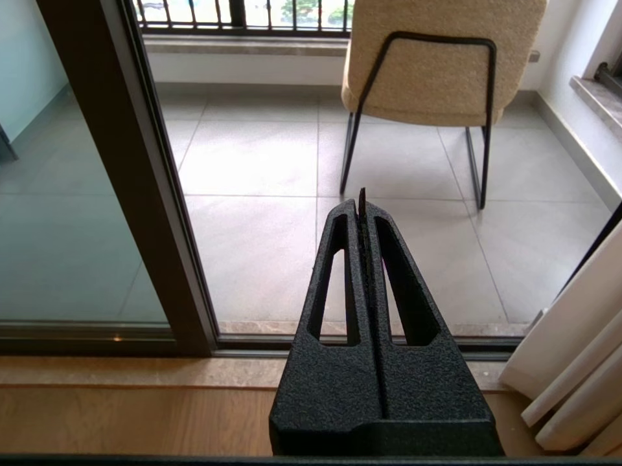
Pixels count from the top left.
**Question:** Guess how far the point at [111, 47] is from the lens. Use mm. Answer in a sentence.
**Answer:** The point at [111, 47] appears at a camera distance of 591 millimetres.

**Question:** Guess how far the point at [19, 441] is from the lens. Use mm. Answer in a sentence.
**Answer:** The point at [19, 441] is at a depth of 1050 millimetres.

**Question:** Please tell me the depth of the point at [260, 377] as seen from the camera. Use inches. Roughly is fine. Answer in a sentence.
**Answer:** The point at [260, 377] lies at roughly 45 inches from the camera.

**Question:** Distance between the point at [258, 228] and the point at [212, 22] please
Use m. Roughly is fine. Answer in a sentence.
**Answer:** As the crow flies, the point at [258, 228] to the point at [212, 22] is 1.33 metres.

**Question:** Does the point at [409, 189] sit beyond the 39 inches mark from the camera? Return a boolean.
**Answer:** True

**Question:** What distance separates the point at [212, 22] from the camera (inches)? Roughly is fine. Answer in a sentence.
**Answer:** The camera is separated from the point at [212, 22] by 89 inches.

